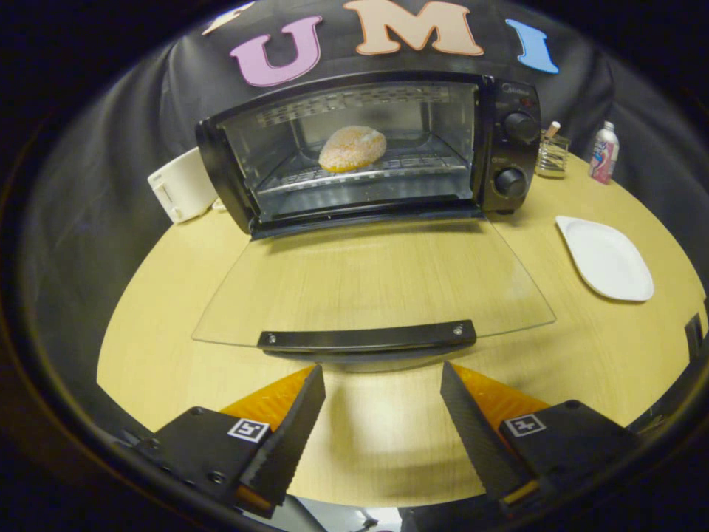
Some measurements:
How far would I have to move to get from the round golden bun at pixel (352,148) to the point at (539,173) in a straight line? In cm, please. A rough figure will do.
37
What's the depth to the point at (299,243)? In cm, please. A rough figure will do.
29
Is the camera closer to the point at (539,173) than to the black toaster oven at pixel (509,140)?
nope
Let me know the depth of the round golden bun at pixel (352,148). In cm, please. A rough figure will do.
22
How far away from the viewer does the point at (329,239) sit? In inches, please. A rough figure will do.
11
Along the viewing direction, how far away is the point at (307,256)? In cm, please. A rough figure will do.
27
